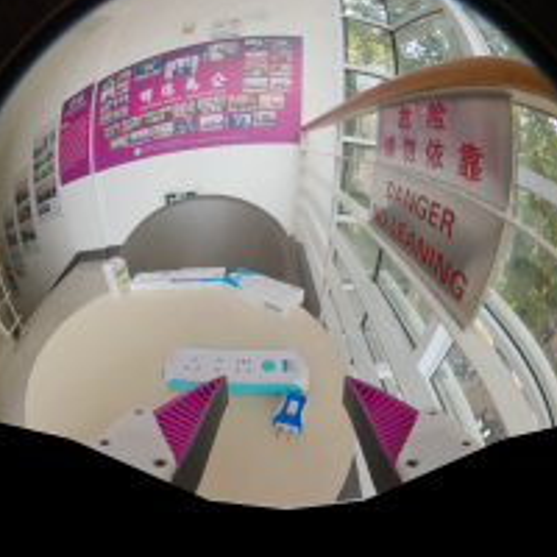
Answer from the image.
extra camera distance the point at (x=132, y=213) compared to the point at (x=330, y=343): 1807 mm.
farther of the point at (x=243, y=441) and the point at (x=254, y=115): The point at (x=254, y=115).
the point at (x=357, y=282) depth: 666 mm.
